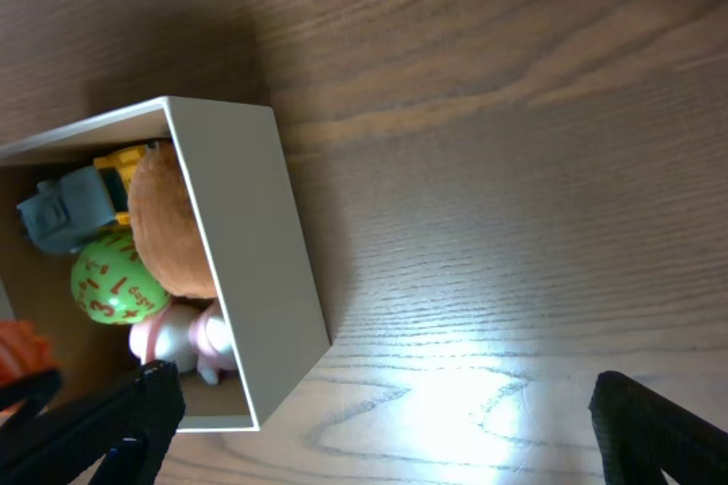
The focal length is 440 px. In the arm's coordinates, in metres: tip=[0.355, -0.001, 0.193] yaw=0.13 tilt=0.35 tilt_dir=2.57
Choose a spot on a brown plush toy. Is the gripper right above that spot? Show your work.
Brown plush toy: pixel (169, 248)
Where the gripper would land: (468, 231)
Gap right in the image: about -0.165 m
Gap up in the image: about -0.004 m
Image right, in the arm's axes = (cos(yaw), sin(yaw)) = (cos(0.13), sin(0.13)) = (0.992, 0.130)
Image up, in the arm's axes = (-sin(yaw), cos(yaw)) = (-0.130, 0.992)
Move = gap right * image right + gap up * image up = -0.165 * (0.992, 0.130) + (-0.004) * (-0.130, 0.992) = (-0.163, -0.025) m
Goal = tip + move = (0.355, -0.001) + (-0.163, -0.025) = (0.192, -0.026) m
Distance to move = sqrt((-0.163)^2 + (-0.025)^2) = 0.165 m
Lined up (within 0.02 m)? 0.165 >= 0.02, so no
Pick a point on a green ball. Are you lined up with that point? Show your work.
Green ball: pixel (119, 294)
Where the gripper would land: (468, 231)
Gap right in the image: about -0.227 m
Gap up in the image: about -0.044 m
Image right, in the arm's axes = (cos(yaw), sin(yaw)) = (cos(0.13), sin(0.13)) = (0.992, 0.130)
Image up, in the arm's axes = (-sin(yaw), cos(yaw)) = (-0.130, 0.992)
Move = gap right * image right + gap up * image up = -0.227 * (0.992, 0.130) + (-0.044) * (-0.130, 0.992) = (-0.219, -0.073) m
Goal = tip + move = (0.355, -0.001) + (-0.219, -0.073) = (0.136, -0.074) m
Distance to move = sqrt((-0.219)^2 + (-0.073)^2) = 0.231 m
Lined up (within 0.02 m)? 0.231 >= 0.02, so no
